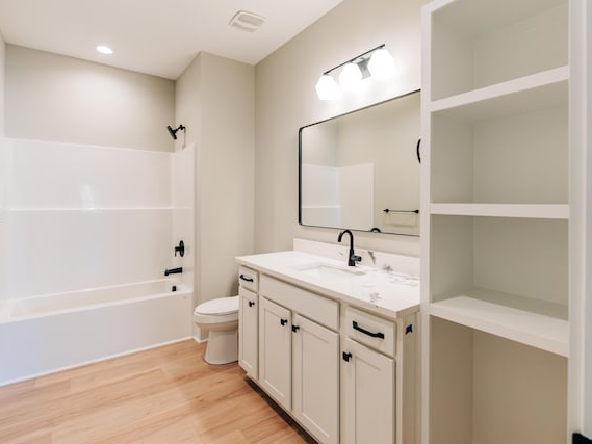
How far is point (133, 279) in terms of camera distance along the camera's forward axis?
3.45 m

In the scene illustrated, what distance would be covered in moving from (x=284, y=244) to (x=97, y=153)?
7.09 ft

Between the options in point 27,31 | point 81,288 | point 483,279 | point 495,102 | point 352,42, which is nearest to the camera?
point 495,102

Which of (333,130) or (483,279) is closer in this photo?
(483,279)

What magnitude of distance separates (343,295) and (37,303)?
9.85ft

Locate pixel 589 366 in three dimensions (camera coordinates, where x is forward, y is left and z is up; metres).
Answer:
(0.40, -0.34, -0.17)

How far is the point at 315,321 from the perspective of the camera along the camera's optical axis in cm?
166

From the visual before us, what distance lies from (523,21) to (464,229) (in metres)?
0.86

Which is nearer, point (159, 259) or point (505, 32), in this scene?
point (505, 32)

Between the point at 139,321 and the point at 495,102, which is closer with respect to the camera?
the point at 495,102

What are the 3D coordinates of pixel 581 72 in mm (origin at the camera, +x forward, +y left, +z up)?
(407, -344, 181)

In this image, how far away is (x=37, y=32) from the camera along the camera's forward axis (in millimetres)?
2637

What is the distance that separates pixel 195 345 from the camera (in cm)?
298

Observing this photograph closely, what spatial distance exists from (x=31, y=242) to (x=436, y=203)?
11.2 ft

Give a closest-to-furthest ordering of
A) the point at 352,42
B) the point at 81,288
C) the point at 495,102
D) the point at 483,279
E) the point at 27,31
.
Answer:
the point at 495,102
the point at 483,279
the point at 352,42
the point at 27,31
the point at 81,288

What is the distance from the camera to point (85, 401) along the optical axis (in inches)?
83.7

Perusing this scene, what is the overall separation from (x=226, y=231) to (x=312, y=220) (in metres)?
0.99

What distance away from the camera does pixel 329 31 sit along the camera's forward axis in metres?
2.39

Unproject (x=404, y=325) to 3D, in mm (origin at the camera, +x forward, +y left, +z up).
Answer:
(1275, -415, -401)

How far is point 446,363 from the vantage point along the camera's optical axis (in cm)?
137

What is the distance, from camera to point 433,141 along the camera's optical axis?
1.32 m

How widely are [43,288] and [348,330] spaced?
119 inches

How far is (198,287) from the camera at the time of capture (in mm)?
3033
